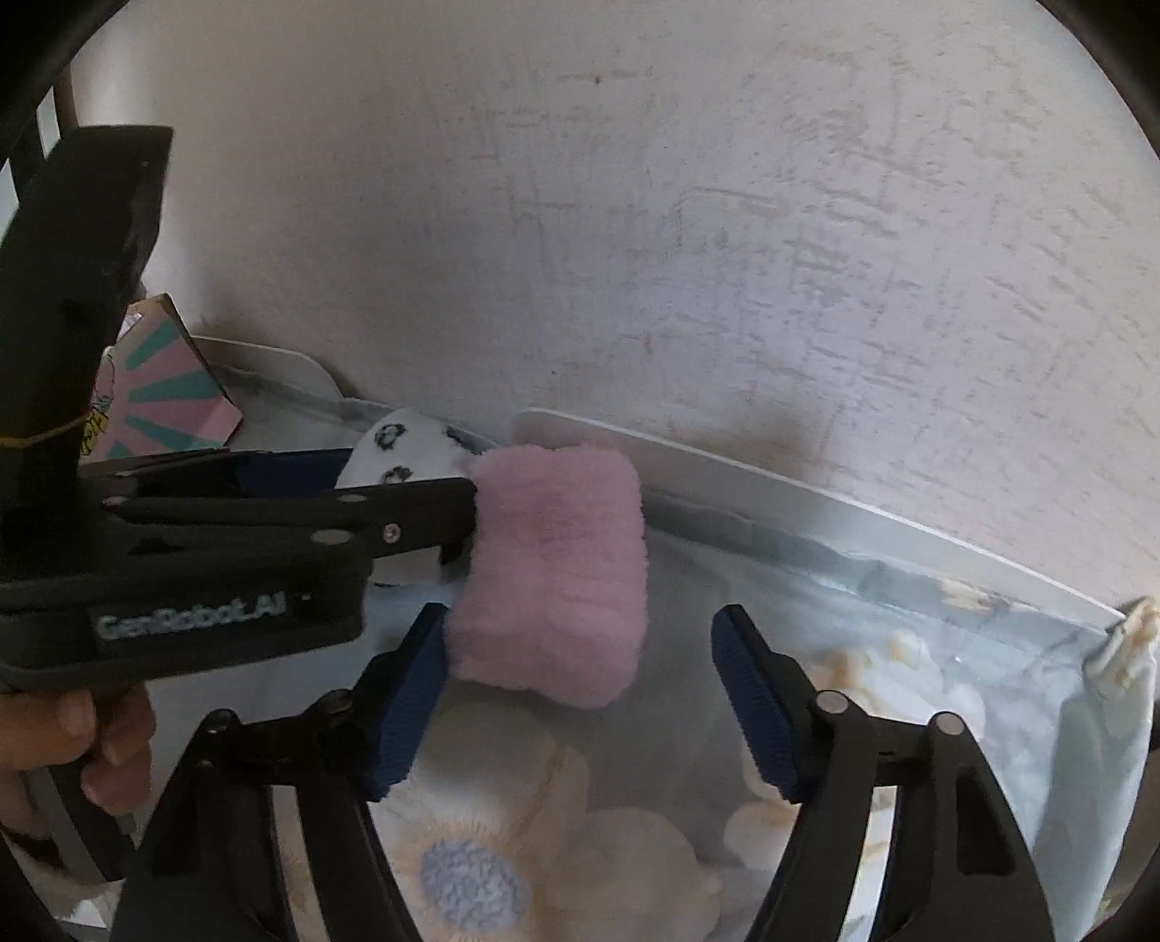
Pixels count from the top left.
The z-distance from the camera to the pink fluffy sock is 10.6cm.
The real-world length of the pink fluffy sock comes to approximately 6.7cm.
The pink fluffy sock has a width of 4.6cm.
